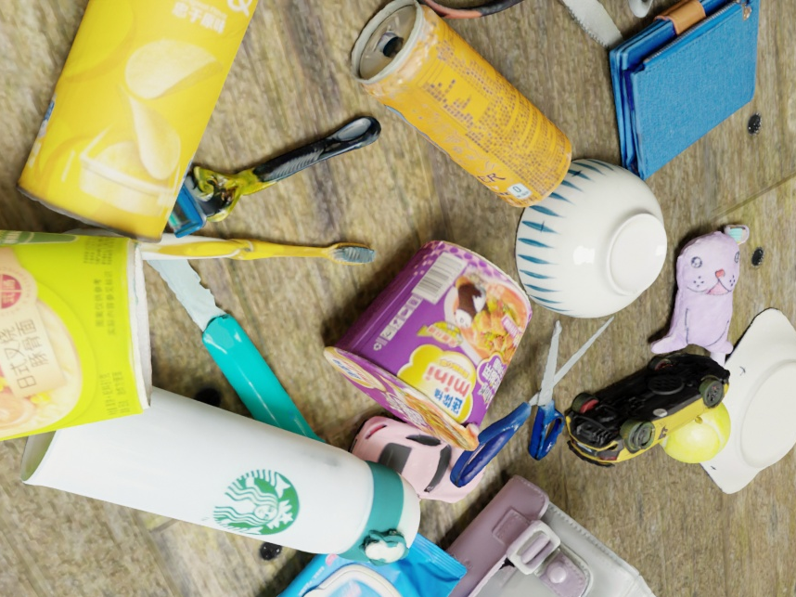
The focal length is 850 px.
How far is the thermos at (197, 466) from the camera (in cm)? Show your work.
Edges: (34, 438), (418, 531)
Real size across the line of sight ≈ 22.6 cm
Size in the image = √((418 − 34)² + (531 − 438)²) = 395 px
Distance = focal length × real size ÷ size in the image = 850 × 22.6 ÷ 395 = 48.6 cm
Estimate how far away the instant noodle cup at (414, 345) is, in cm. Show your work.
Edges: (497, 266), (388, 411)
Real size across the line of sight ≈ 11.5 cm
Size in the image = √((497 − 388)² + (411 − 266)²) = 181 px
Distance = focal length × real size ÷ size in the image = 850 × 11.5 ÷ 181 = 54.0 cm
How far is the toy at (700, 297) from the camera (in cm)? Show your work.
Edges: (728, 233), (711, 356)
Real size across the line of sight ≈ 10.4 cm
Size in the image = √((728 − 711)² + (356 − 233)²) = 124 px
Distance = focal length × real size ÷ size in the image = 850 × 10.4 ÷ 124 = 71.3 cm
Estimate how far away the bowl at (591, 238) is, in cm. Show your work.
Edges: (590, 159), (590, 318)
Real size across the line of sight ≈ 11.4 cm
Size in the image = 318 − 159 = 159 px
Distance = focal length × real size ÷ size in the image = 850 × 11.4 ÷ 159 = 60.9 cm
